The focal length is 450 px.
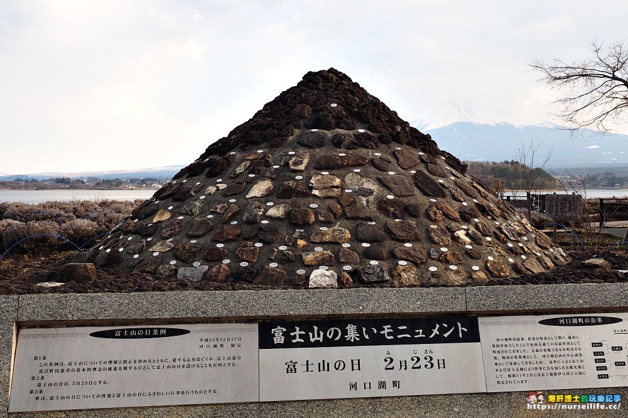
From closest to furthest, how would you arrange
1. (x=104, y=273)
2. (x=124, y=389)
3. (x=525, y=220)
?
1. (x=124, y=389)
2. (x=104, y=273)
3. (x=525, y=220)

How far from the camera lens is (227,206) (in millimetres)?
4266

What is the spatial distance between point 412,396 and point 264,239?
1747 millimetres

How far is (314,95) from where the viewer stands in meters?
5.50

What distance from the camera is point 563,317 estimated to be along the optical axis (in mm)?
2943

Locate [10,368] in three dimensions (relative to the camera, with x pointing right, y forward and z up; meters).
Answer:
(-1.78, 2.65, -0.94)

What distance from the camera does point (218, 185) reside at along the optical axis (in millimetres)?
4625

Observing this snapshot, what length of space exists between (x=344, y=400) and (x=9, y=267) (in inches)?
161

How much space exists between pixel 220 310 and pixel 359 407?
3.38ft

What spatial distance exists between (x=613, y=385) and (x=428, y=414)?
3.98 ft

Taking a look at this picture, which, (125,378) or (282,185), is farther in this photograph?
(282,185)

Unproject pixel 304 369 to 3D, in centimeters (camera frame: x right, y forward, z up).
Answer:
(-6, 271, -96)

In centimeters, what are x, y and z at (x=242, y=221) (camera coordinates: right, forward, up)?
(-65, 410, -11)

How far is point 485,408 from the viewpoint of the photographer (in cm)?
281

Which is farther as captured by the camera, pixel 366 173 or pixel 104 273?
pixel 366 173

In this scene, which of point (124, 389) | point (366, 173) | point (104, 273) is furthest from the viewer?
point (366, 173)

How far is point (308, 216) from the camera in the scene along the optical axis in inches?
158

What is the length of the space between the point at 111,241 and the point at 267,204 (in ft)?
5.70

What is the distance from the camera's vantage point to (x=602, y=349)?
9.52ft

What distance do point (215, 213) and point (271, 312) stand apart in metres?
1.71

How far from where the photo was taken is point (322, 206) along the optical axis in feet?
13.6

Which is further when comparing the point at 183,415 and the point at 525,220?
the point at 525,220

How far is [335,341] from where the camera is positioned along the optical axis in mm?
2766
